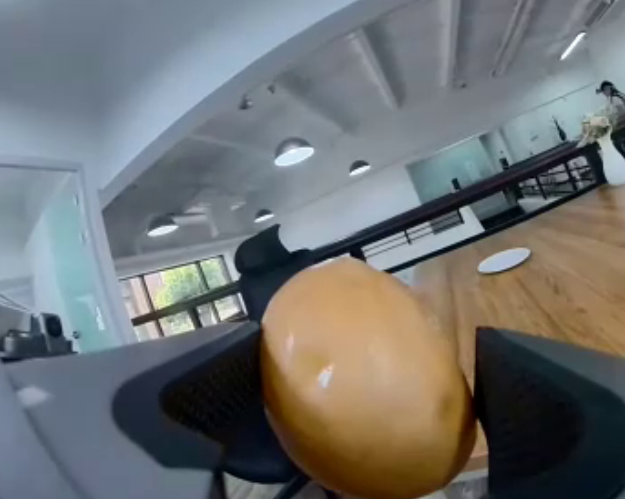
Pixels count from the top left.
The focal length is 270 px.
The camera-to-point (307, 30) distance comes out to 125 centimetres.
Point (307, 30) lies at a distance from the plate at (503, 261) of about 152 centimetres.
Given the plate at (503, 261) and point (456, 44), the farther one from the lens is point (456, 44).
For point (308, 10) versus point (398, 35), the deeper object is point (398, 35).
